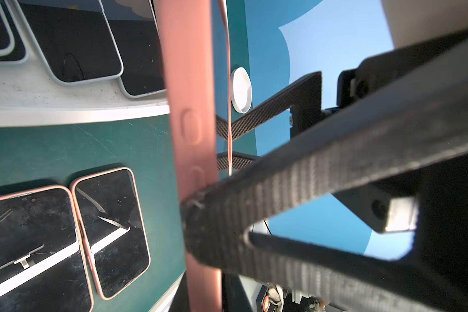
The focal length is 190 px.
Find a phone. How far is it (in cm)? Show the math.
Location: (105, 193)
Opposite edges: (99, 172), (127, 286)
Size in pixels = √((127 - 99)² + (286 - 172)²) = 117 px
True size ≈ 15.5 cm
Depth = focal length × true size / size in pixels = 190 × 15.5 / 117 = 25.2 cm
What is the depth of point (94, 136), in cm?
22.2
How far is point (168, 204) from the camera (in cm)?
31.9
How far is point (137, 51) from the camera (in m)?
0.234
